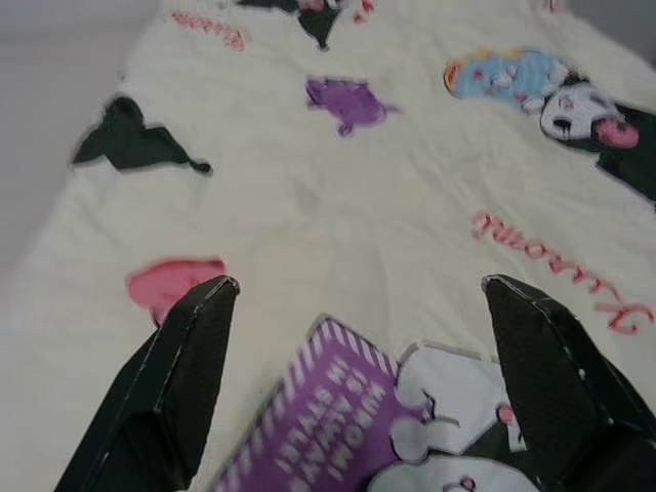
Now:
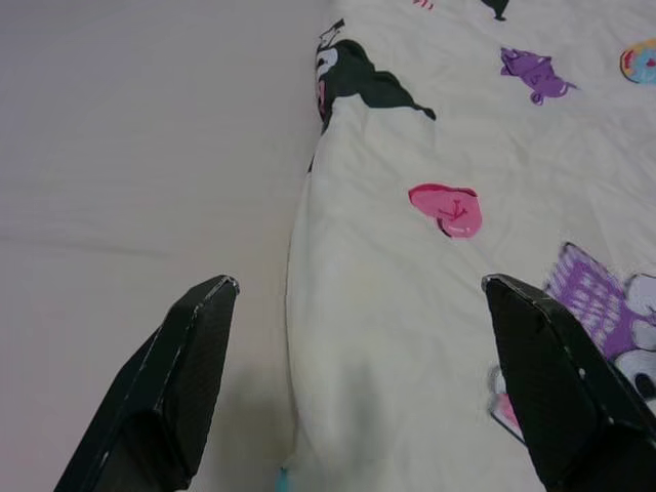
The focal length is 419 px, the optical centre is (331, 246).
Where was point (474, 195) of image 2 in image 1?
[220, 265]
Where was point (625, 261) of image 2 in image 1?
[407, 330]
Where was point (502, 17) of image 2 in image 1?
[326, 45]
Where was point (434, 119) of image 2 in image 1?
[207, 174]
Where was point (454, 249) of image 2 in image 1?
hidden
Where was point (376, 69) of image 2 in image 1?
[148, 126]
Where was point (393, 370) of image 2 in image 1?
out of view
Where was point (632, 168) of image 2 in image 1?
[442, 199]
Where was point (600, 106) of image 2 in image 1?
[418, 129]
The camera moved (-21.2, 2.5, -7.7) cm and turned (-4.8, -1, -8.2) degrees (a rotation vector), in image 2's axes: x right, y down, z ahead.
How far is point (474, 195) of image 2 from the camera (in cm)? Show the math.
Same point in image 1: (220, 265)
Lens distortion: small
Corrected for the turn = (220, 265) rotated by (4.8, 1, 8.2) degrees = (229, 215)
Parallax in x = 229 - 474 = -245 px
Pixels from centre = 229 - 331 = -102 px
Depth = (focal length × move right - pixels from centre × move ahead) / parallax = (419 × (-21.2) - (-102) × (-7.7)) / (-245) = (-8882.8 - 785.4) / (-245) = -9668.2 / (-245) = 39.5 cm
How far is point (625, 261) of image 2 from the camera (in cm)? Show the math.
Same point in image 1: (407, 330)
Lens distortion: small
Corrected for the turn = (407, 330) rotated by (4.8, 1, 8.2) degrees = (403, 305)
Parallax in x = 403 - 625 = -222 px
Pixels from centre = 403 - 331 = 72 px
Depth = (focal length × move right - pixels from centre × move ahead) / parallax = (419 × (-21.2) - 72 × (-7.7)) / (-222) = (-8882.8 - (-554.4)) / (-222) = -8328.4 / (-222) = 37.5 cm
